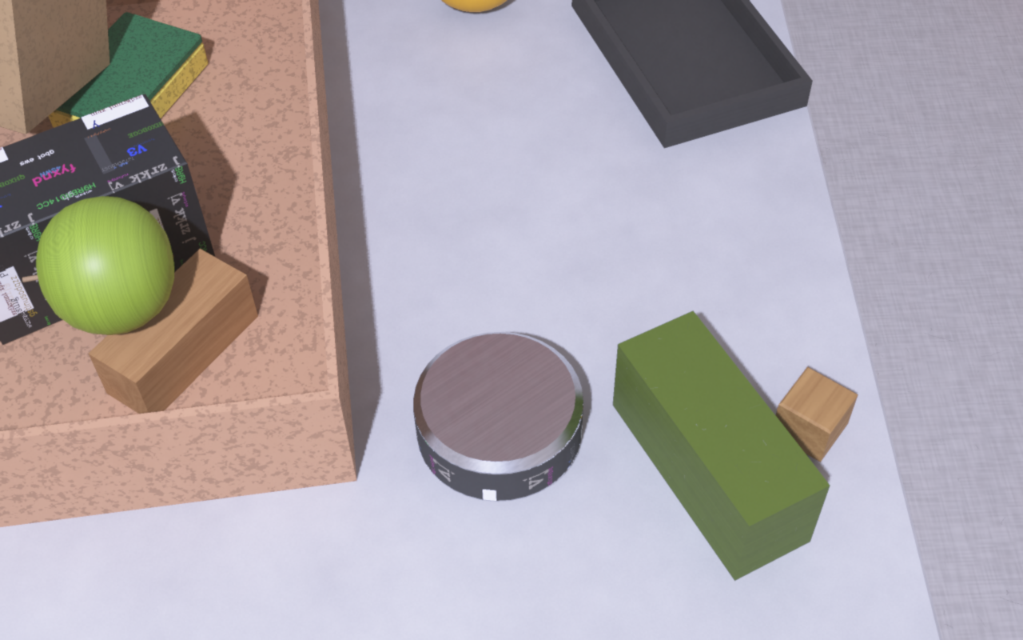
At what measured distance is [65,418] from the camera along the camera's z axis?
67.9 cm

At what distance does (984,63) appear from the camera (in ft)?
6.199

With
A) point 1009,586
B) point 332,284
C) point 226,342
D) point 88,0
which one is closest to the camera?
point 332,284

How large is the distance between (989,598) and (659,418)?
2.963 feet

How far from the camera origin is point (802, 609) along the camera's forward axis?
0.611m

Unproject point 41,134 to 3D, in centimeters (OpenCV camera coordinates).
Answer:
(-25.3, -10.0, 69.9)

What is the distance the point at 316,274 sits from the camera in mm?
736

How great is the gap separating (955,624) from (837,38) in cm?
92.9

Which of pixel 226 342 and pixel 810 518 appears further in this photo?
pixel 226 342

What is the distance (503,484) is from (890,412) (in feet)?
3.279

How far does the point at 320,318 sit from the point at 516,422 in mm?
145

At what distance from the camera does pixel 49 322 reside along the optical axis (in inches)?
28.10

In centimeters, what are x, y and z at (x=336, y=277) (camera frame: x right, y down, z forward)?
(-9.4, -2.3, 70.1)

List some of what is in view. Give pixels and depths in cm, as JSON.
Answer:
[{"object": "can", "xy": [498, 416], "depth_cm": 63.7}]

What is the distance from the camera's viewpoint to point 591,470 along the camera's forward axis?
25.92 inches

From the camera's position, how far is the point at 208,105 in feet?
2.698

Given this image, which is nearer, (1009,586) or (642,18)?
(642,18)

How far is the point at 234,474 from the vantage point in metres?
0.636
